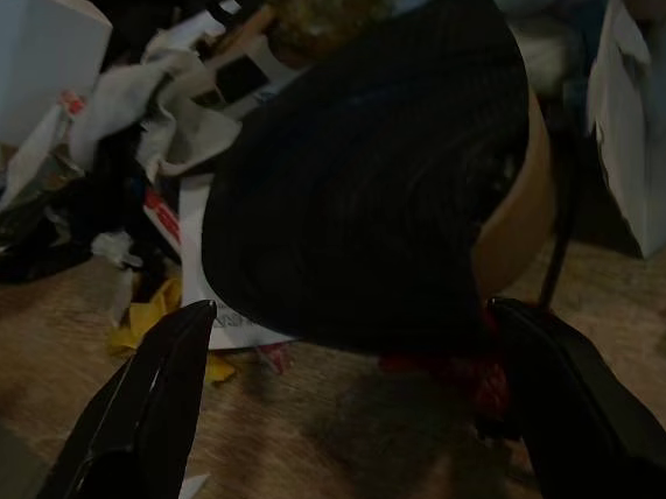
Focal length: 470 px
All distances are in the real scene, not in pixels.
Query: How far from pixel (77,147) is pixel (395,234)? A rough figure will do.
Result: 19 cm.
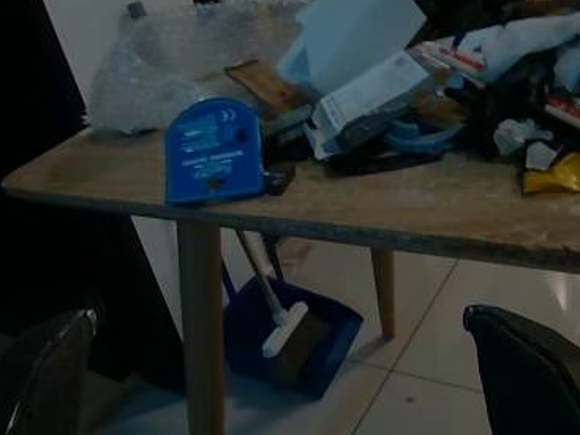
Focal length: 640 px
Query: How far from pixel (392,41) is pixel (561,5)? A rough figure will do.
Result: 16 cm.
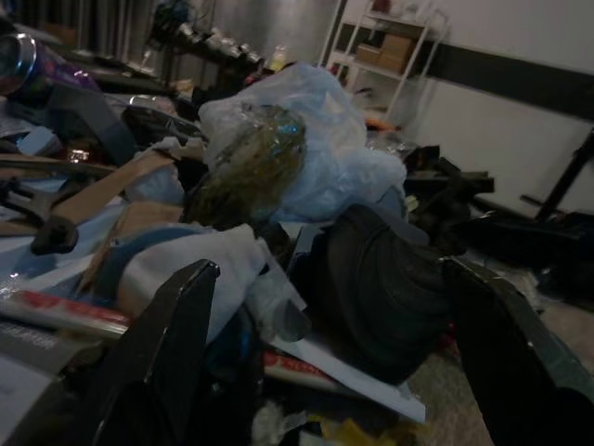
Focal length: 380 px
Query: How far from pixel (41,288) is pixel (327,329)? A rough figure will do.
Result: 14 cm.
